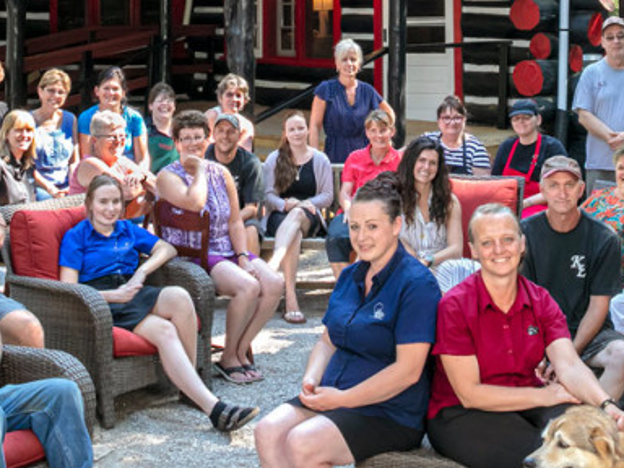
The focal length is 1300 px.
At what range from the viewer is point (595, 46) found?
12.6 metres

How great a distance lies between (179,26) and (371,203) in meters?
11.9

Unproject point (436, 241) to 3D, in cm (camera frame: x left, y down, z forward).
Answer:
(-71, 4, 740)

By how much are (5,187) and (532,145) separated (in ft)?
10.8

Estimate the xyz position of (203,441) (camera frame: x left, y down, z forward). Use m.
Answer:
(0.52, 1.00, 6.37)

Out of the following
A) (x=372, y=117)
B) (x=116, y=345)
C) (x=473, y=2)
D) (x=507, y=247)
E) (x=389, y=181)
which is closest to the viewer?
(x=507, y=247)

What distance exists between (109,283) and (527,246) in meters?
2.17

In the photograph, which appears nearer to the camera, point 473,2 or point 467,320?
point 467,320

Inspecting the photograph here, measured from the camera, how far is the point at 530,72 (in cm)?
1234

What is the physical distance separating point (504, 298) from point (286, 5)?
11.6 meters

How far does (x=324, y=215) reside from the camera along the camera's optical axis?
8.99m

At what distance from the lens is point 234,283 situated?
24.1 feet

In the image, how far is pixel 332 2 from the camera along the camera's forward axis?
15.3 meters

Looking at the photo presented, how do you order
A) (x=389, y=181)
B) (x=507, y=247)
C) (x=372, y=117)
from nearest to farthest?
(x=507, y=247), (x=389, y=181), (x=372, y=117)

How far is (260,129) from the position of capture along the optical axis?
46.7ft

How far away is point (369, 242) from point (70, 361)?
1470mm

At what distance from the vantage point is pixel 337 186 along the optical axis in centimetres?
908

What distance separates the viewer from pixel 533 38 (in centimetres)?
1252

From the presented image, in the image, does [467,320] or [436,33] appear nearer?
[467,320]

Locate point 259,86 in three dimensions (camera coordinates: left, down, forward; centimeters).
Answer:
(64, -180, 1612)

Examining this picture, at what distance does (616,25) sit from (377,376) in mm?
5164

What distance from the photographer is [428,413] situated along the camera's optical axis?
484 centimetres

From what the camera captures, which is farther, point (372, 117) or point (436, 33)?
point (436, 33)
